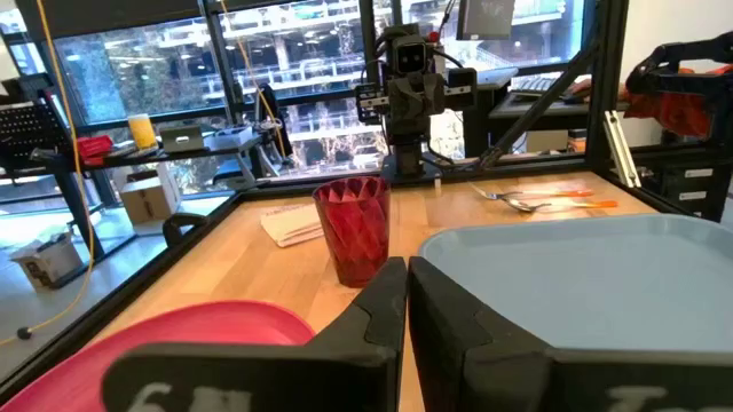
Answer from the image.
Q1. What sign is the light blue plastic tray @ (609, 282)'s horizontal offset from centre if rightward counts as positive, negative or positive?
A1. positive

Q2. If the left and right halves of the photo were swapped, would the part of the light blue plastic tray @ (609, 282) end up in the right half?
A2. no

